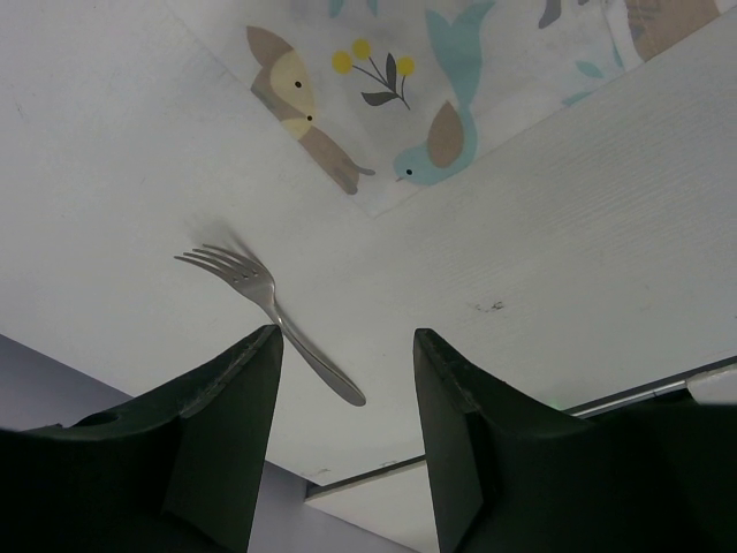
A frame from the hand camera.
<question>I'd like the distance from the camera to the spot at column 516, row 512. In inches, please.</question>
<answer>2.4</answer>
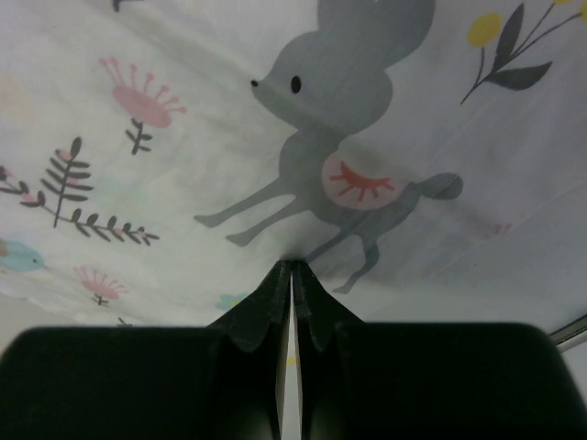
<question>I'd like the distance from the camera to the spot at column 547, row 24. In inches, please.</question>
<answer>3.2</answer>
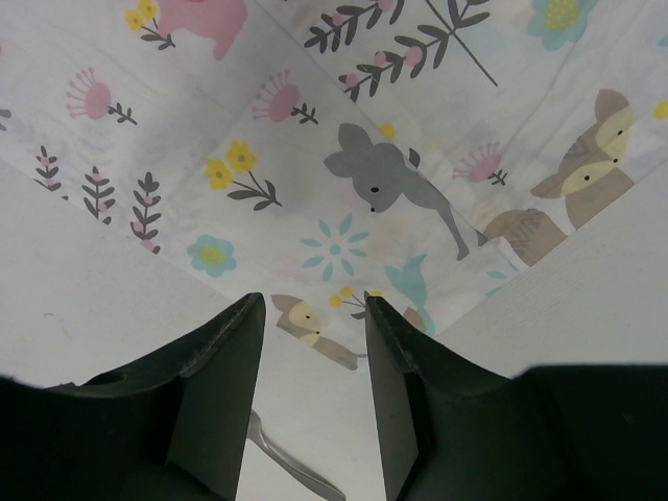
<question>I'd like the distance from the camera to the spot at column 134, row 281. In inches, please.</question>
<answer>8.9</answer>
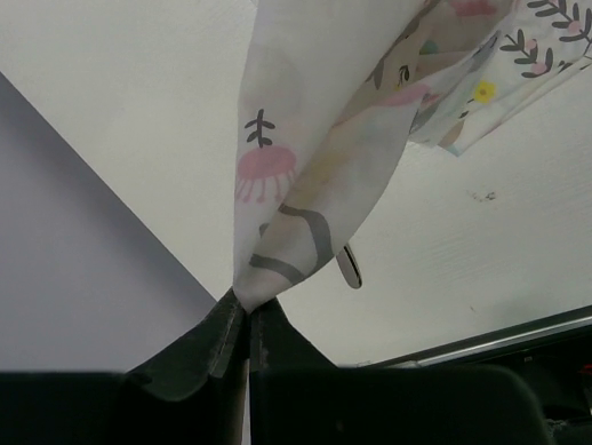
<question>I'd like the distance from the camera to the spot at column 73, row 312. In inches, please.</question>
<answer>15.0</answer>
